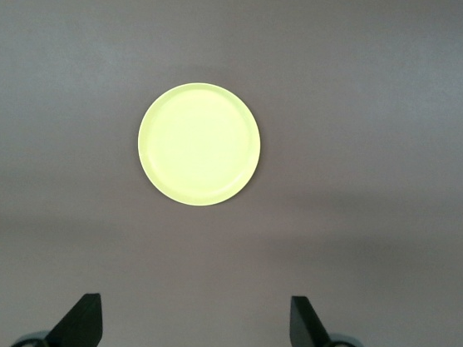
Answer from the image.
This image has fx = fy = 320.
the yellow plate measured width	19 cm
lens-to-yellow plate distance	50 cm
